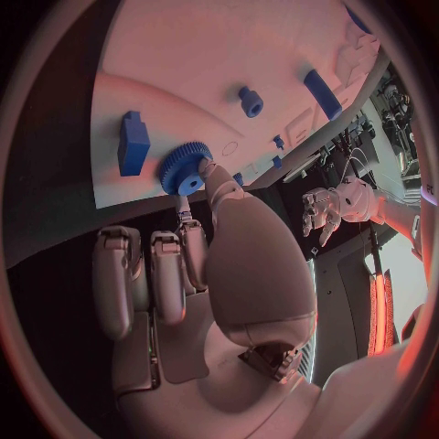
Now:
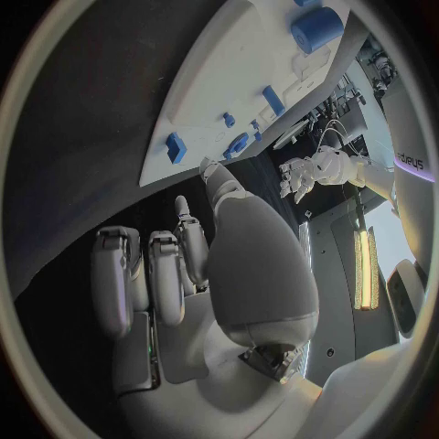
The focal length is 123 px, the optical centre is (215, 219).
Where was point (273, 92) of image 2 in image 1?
[322, 82]
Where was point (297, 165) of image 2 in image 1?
[322, 196]
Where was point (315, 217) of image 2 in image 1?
[322, 254]
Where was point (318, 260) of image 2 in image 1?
[324, 300]
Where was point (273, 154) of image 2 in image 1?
[281, 187]
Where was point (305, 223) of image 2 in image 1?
[311, 260]
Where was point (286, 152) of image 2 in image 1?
[295, 186]
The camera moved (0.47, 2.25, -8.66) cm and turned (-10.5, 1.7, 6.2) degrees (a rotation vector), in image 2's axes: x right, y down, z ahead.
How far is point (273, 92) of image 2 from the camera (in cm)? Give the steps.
Same point in image 1: (322, 82)
Lens distortion: too large to triangulate
Estimated depth ≈ 13.1 cm
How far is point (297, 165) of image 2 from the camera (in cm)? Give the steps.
Same point in image 1: (322, 196)
Lens distortion: too large to triangulate
Estimated depth ≈ 35.2 cm
